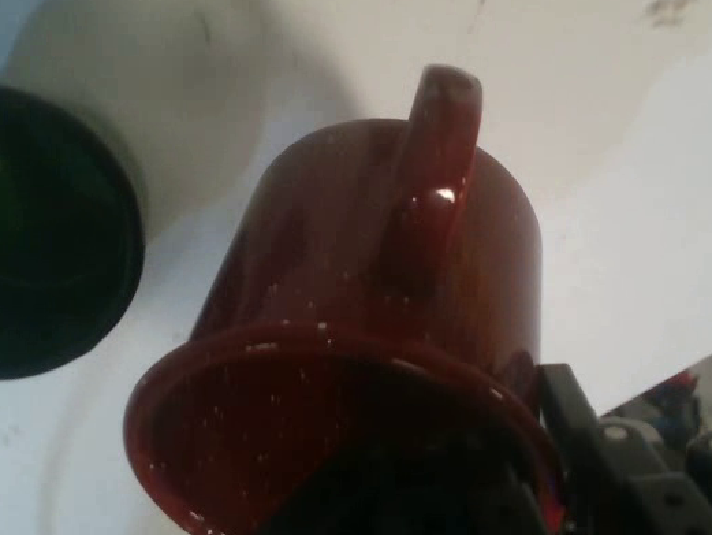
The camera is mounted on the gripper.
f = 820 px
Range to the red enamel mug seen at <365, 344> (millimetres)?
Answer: 135 millimetres
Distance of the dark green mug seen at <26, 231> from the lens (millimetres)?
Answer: 321 millimetres
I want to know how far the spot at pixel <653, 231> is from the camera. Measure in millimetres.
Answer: 364 millimetres
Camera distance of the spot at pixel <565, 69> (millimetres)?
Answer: 341 millimetres
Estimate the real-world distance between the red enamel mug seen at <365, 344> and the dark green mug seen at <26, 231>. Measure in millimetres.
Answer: 226 millimetres
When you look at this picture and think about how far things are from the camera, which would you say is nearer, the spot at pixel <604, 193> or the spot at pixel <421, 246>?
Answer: The spot at pixel <421, 246>
